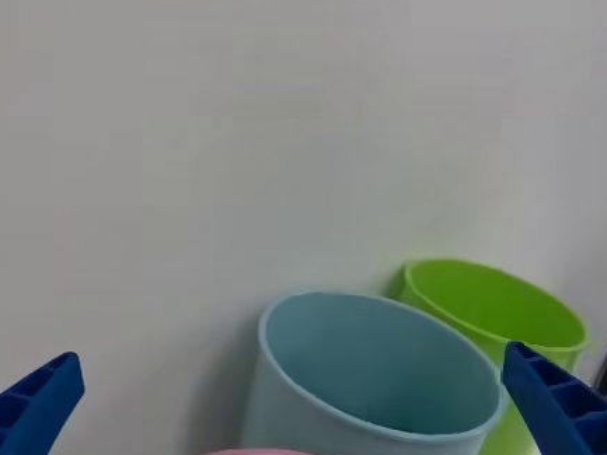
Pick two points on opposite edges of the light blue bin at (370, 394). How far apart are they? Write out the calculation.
True span ~ 14.5 cm
Edge pixels: (258, 350), (484, 440)
Span in pixels = sqrt((484 - 258)**2 + (440 - 350)**2) = 243 px
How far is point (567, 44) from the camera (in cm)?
57.6
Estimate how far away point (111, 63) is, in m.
0.274
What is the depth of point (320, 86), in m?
0.371
